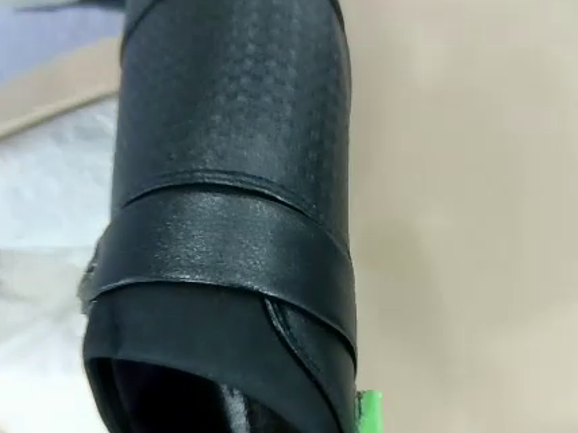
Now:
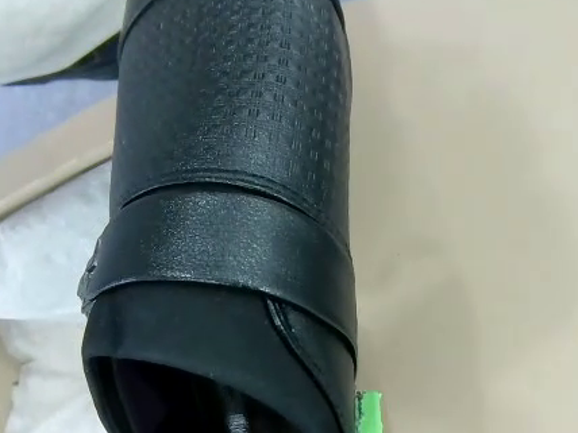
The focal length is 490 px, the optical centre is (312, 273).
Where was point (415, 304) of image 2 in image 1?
[366, 281]
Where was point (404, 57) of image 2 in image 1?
[392, 39]
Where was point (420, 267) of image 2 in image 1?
[376, 247]
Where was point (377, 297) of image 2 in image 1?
hidden
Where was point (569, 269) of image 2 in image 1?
[526, 272]
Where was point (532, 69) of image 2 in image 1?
[522, 70]
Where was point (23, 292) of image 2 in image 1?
out of view
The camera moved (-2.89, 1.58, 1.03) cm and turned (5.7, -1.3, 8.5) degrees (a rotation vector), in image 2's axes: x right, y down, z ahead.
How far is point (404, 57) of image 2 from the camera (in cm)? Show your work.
In image 1: (392, 39)
Lens distortion: too large to triangulate
Estimated depth: about 38.1 cm
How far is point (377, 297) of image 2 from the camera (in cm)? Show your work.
In image 1: hidden, so can't triangulate
Estimated depth: about 43.2 cm
